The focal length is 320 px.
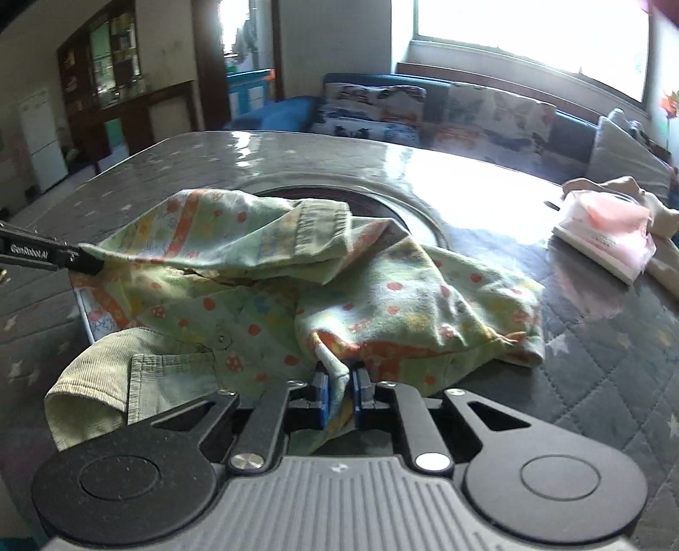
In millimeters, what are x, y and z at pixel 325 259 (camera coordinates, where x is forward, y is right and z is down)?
(171, -7, -18)

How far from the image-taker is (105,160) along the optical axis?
2988 millimetres

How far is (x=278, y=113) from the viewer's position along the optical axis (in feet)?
4.63

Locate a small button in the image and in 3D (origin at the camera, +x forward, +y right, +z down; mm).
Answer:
[221, 338], at (173, -68, 26)

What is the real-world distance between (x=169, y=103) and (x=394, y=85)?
6.833 ft

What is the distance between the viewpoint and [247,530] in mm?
37

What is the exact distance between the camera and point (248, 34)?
2.93 metres

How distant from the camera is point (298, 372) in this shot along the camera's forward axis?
0.535 feet

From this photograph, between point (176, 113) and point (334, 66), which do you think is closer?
point (334, 66)

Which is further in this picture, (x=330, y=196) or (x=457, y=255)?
(x=330, y=196)

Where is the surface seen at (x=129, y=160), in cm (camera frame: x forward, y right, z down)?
(57.8, -49.6, -31.4)

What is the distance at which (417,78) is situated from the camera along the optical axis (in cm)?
153.5

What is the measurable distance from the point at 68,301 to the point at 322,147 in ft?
1.50

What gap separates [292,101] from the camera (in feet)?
5.27

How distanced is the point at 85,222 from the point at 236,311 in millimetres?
393

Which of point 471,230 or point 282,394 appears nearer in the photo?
point 282,394

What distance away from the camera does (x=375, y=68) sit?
64.12 inches

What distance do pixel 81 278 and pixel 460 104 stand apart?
71.28 inches
